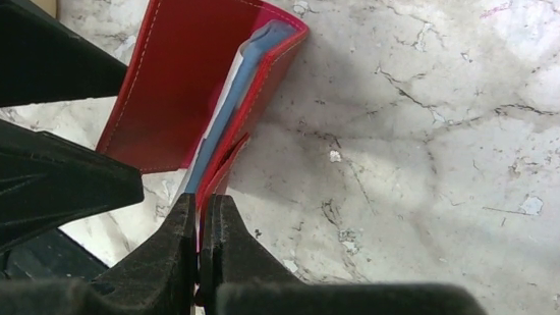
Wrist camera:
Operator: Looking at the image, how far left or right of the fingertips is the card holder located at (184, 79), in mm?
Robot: With respect to the gripper tips, the lateral displacement of the card holder located at (184, 79) is 12 mm to the left.
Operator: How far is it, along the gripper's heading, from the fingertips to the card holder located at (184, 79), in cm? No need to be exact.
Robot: Looking down the gripper's axis, the fingertips are behind the card holder located at (184, 79) by 7 cm.
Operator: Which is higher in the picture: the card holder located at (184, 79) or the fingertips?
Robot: In the picture, the card holder located at (184, 79) appears higher than the fingertips.
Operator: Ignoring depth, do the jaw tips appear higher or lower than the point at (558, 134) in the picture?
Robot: The jaw tips are lower in the picture.
